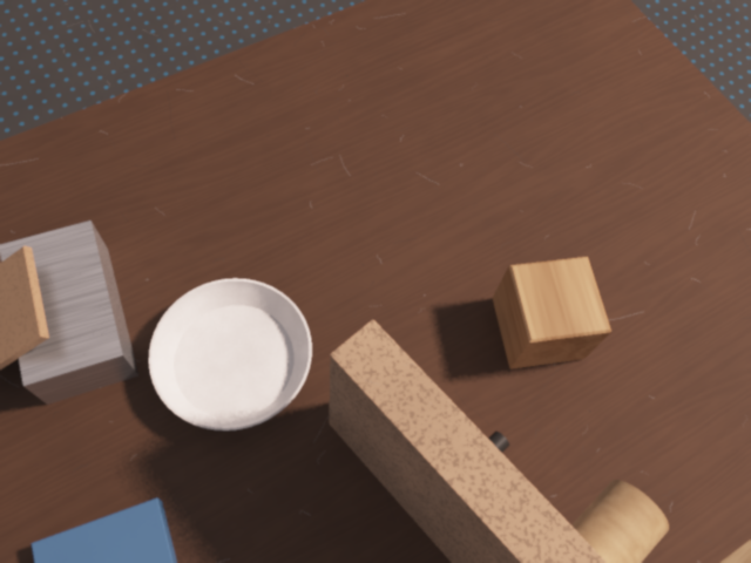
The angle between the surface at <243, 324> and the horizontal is 0°.
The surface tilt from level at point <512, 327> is 90°.
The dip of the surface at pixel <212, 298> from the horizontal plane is 56°.
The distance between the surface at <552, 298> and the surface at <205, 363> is 8 in.
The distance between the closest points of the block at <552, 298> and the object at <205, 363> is 5 in.
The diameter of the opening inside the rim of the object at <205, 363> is 3 in.
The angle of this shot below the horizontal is 64°.
